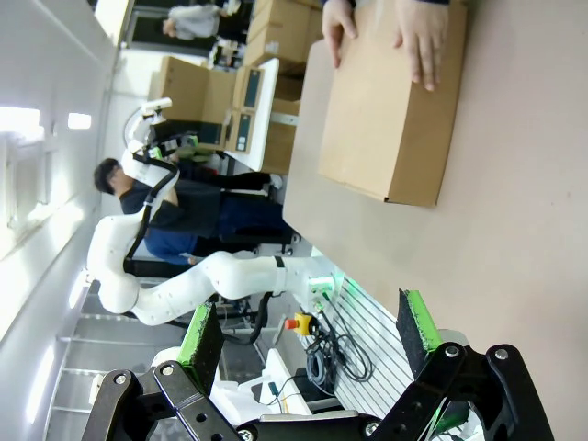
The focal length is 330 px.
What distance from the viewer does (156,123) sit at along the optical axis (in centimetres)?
81.3

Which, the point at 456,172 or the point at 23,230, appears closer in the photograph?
the point at 456,172

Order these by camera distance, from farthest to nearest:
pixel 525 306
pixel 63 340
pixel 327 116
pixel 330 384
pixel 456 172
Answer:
pixel 63 340, pixel 330 384, pixel 327 116, pixel 456 172, pixel 525 306

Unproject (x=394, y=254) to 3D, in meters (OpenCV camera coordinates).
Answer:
(0.186, 0.049, 0.604)

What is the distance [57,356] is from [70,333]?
1.571ft

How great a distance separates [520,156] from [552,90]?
102 millimetres

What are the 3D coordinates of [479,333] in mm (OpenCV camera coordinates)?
(261, 148, 408)

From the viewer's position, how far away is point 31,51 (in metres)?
2.018

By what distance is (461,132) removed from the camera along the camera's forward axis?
461 millimetres

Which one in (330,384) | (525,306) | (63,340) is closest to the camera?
(525,306)

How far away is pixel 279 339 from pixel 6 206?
292.2 centimetres

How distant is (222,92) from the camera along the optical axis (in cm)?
209.8

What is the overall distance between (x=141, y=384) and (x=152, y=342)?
4205 mm

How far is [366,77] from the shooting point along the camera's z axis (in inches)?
20.94

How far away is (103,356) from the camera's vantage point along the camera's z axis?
3321 millimetres

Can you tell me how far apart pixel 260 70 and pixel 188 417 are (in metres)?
1.850

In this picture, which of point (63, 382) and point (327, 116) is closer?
point (327, 116)

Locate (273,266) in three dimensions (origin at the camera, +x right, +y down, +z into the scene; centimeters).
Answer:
(-6.3, 11.3, 97.9)

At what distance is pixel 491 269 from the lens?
0.403m

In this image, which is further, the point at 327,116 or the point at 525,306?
the point at 327,116

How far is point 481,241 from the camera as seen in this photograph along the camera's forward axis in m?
0.422

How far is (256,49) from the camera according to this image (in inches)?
104.16

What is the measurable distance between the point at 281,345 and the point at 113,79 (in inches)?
182.39
